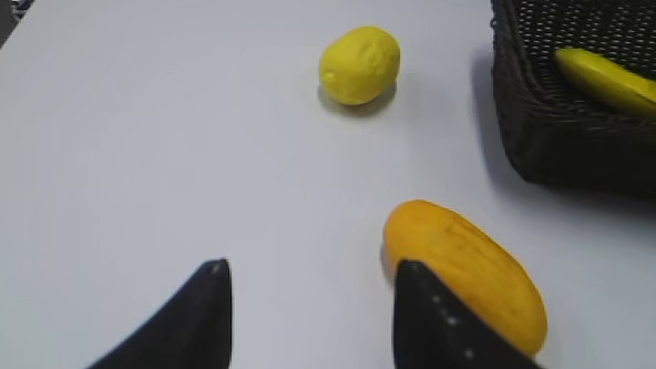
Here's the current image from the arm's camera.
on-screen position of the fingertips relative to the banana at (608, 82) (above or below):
below
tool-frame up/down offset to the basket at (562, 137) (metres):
down 0.049
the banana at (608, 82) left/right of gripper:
right
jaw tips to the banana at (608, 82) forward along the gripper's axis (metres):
0.355
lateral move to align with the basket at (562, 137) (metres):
right 0.175
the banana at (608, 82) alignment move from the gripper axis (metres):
right 0.253; down 0.033
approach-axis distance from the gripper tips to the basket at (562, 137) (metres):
0.258
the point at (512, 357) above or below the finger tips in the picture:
below
